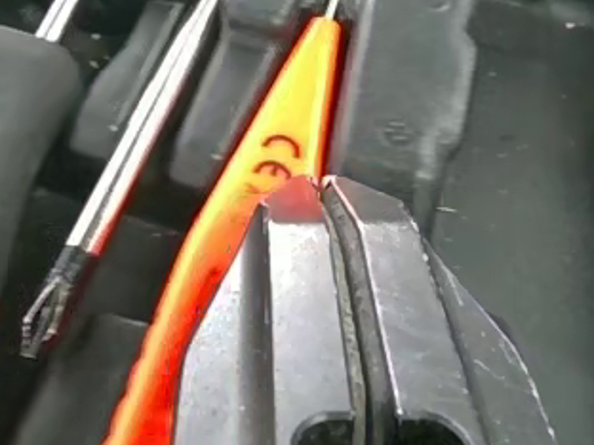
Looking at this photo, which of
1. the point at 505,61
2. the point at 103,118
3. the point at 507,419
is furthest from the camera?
the point at 505,61

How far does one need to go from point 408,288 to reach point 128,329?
4.4 centimetres

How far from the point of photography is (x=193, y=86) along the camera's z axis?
0.12 m

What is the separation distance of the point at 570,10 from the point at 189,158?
3.31 inches

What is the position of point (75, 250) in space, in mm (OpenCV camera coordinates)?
(-30, 4, 101)

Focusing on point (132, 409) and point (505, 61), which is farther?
point (505, 61)

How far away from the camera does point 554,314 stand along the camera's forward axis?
0.12m

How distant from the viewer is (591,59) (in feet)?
0.47

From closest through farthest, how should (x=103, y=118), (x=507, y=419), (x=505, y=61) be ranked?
1. (x=507, y=419)
2. (x=103, y=118)
3. (x=505, y=61)

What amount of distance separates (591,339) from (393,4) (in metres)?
0.06

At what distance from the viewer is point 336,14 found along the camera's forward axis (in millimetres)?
127

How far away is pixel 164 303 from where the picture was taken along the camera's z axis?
0.10 metres

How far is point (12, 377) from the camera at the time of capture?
0.329 ft

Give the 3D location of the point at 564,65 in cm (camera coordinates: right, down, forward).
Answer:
(5.0, -3.0, 14.2)

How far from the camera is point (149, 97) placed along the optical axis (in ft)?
0.37

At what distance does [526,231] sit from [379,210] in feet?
0.15

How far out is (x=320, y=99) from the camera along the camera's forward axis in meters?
0.12

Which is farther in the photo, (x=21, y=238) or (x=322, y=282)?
(x=21, y=238)

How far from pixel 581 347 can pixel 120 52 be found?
85 mm

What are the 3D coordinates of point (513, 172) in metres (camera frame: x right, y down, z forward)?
(0.037, -0.009, 0.130)

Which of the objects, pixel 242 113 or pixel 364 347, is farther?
pixel 242 113

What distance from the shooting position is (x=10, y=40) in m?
0.11

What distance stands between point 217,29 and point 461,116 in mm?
42
